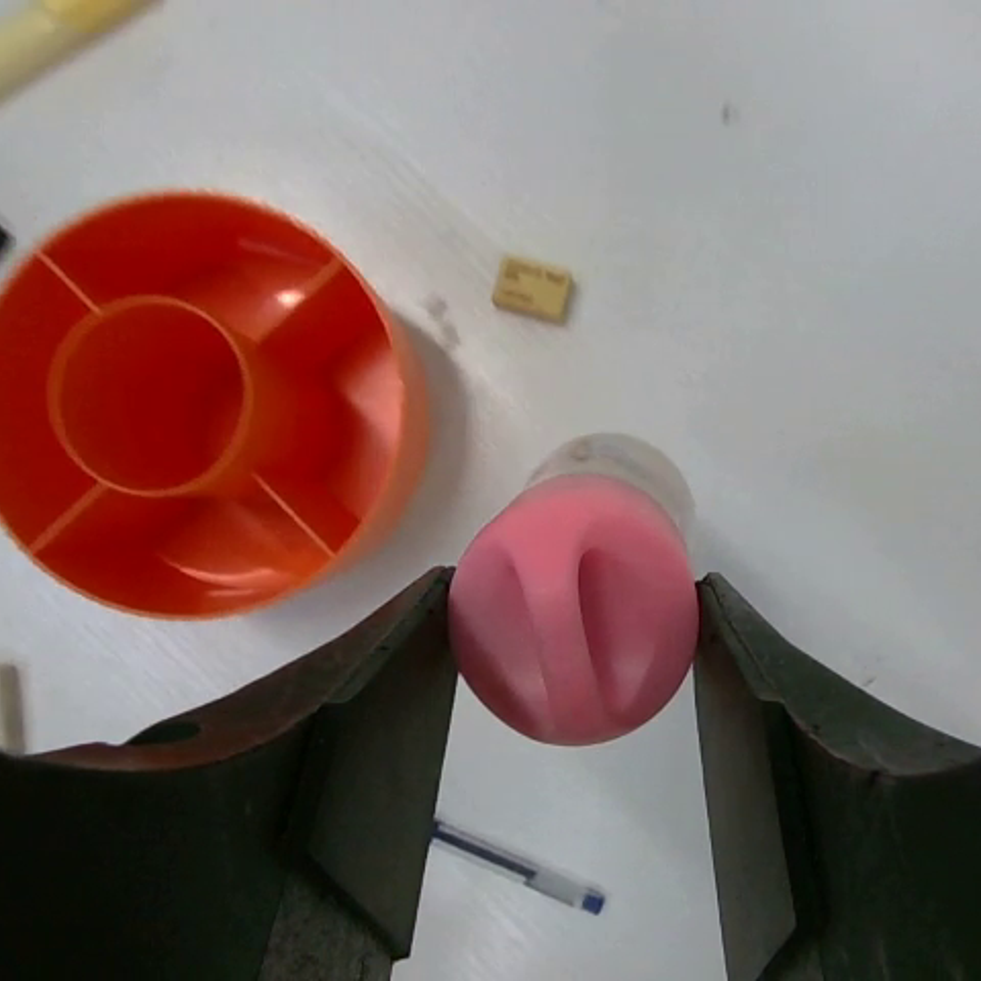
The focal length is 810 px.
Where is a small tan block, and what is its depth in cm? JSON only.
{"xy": [532, 287], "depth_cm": 36.5}
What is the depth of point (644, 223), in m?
0.380
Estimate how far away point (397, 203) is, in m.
0.373
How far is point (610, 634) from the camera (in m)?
0.131
